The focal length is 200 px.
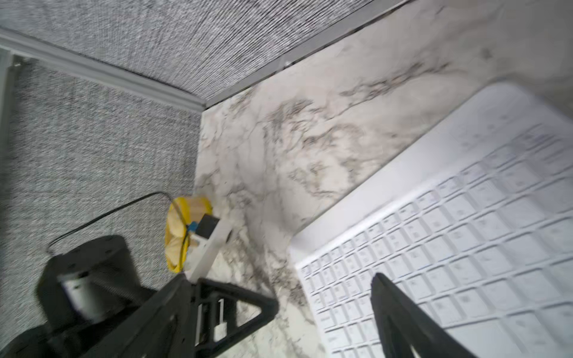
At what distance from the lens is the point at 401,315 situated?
7.1 cm

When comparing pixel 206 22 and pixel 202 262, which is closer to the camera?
pixel 202 262

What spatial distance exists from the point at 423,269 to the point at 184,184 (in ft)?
2.004

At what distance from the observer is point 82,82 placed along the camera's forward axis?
47.1 centimetres

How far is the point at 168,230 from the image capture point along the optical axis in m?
0.508

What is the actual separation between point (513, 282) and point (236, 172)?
0.400 m

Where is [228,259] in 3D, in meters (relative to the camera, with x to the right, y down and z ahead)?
(-0.110, 0.164, 0.421)

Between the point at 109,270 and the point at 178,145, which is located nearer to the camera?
the point at 109,270

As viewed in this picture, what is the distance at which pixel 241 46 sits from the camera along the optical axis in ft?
1.146

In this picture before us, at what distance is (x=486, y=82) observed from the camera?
0.149 m

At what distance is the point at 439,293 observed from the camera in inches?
6.15

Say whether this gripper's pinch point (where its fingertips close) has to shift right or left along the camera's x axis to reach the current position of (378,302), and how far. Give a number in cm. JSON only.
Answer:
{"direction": "right", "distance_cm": 4.2}

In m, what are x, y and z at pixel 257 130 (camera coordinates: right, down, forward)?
(-0.044, -0.080, 0.387)

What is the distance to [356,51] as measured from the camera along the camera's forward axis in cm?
23.8

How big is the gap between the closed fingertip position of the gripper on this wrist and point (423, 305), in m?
0.143

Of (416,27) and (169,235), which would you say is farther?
(169,235)

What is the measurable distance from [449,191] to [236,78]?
0.436 m

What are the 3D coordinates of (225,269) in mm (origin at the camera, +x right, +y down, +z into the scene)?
(-118, 188, 427)

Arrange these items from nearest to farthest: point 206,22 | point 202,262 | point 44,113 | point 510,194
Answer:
point 510,194 → point 202,262 → point 206,22 → point 44,113

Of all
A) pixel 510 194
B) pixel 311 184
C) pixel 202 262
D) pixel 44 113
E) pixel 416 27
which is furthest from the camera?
pixel 44 113

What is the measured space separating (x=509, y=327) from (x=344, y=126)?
0.640 feet

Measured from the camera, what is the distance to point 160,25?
13.18 inches

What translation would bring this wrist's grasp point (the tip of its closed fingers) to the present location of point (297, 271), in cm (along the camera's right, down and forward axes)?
(2.2, 7.1, 17.5)

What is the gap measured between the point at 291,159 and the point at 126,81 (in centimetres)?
49.2

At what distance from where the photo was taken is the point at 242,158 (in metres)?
0.420

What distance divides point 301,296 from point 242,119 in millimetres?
337

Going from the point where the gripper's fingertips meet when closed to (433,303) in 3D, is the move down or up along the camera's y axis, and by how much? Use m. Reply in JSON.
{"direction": "down", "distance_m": 0.044}
